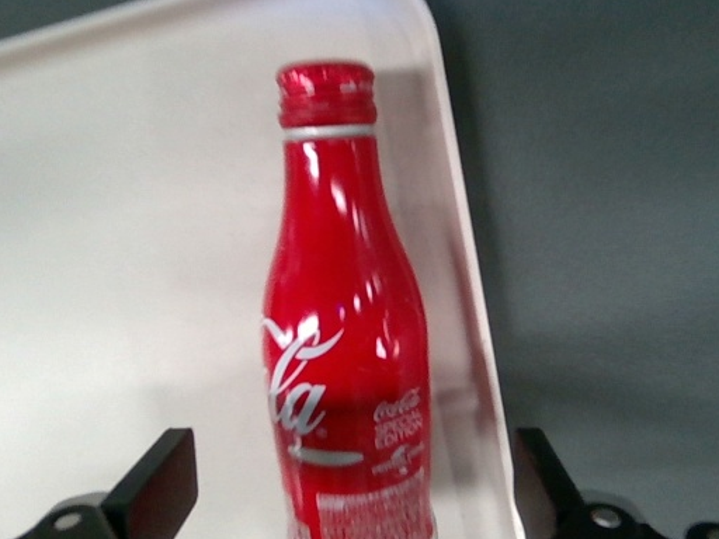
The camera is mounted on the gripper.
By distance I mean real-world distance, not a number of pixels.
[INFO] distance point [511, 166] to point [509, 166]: 1mm
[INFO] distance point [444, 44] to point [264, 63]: 64mm
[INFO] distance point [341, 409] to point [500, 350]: 70mm
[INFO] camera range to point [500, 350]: 199mm
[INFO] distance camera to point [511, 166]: 184mm
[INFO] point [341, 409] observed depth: 161mm
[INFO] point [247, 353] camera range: 218mm
